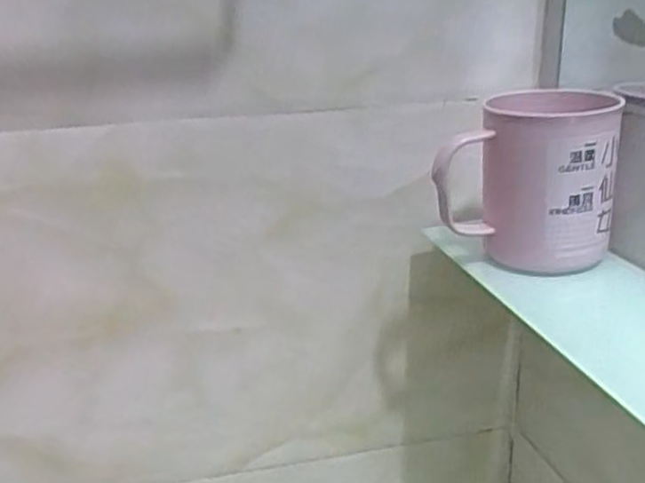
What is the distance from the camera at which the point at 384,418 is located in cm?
60.2

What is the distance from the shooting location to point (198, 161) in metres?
0.472

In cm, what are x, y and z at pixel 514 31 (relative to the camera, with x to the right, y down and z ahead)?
(15.3, -16.8, 54.7)

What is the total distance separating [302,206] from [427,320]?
15.7 cm

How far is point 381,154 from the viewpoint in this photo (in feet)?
1.694

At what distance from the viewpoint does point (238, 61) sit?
1.468 ft

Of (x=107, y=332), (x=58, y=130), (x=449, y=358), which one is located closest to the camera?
(x=58, y=130)

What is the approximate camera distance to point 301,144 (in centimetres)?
49.1

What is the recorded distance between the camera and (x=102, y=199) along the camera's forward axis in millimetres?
467

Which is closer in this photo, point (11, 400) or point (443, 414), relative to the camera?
point (11, 400)

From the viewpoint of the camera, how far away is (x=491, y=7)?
473 mm

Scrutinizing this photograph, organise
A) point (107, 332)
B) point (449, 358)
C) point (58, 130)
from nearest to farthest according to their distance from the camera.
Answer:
1. point (58, 130)
2. point (107, 332)
3. point (449, 358)

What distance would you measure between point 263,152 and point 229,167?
0.026 m

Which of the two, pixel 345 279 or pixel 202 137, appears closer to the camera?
pixel 202 137

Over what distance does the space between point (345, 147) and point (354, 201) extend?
41mm

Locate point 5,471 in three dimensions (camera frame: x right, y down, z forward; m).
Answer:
(-0.243, 0.176, 0.527)

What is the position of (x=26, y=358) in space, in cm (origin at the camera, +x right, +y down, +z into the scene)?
(-21.3, 8.4, 49.4)

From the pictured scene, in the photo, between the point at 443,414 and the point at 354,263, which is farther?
the point at 443,414

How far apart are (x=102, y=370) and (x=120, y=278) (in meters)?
0.075

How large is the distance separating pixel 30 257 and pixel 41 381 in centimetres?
9.6

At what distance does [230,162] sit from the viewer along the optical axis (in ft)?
1.565

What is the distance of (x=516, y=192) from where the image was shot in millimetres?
438

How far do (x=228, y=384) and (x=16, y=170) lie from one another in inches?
8.79
